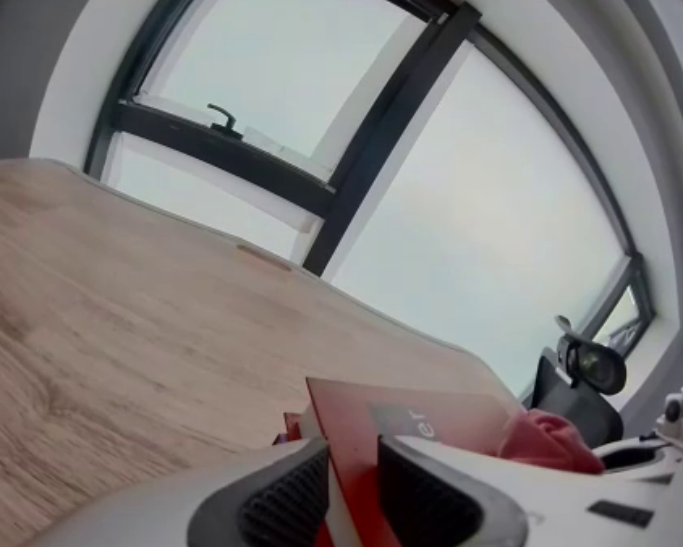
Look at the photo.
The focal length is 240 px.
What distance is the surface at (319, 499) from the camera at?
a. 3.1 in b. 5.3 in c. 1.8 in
a

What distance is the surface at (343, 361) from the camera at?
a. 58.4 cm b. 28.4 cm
b

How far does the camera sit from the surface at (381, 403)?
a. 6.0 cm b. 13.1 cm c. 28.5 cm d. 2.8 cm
b

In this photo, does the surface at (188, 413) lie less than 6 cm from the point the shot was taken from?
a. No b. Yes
a

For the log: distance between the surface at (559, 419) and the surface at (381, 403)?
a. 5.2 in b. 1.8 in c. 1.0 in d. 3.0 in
a

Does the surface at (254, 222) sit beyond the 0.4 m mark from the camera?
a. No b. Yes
b

